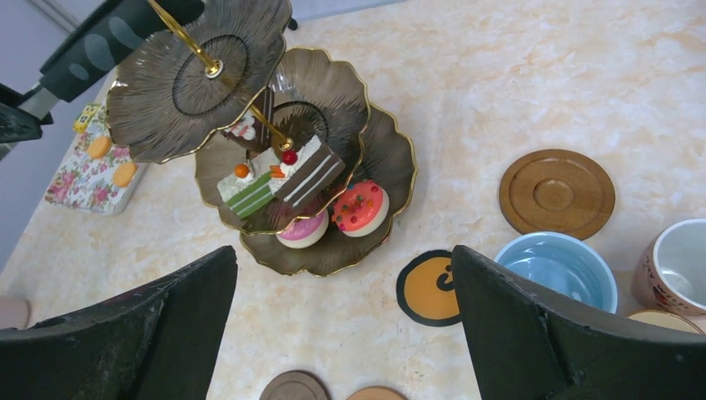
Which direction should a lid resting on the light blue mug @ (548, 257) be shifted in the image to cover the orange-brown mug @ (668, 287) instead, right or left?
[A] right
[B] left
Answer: A
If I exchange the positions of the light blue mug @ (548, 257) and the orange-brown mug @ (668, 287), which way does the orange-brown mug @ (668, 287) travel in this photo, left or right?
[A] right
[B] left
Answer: B
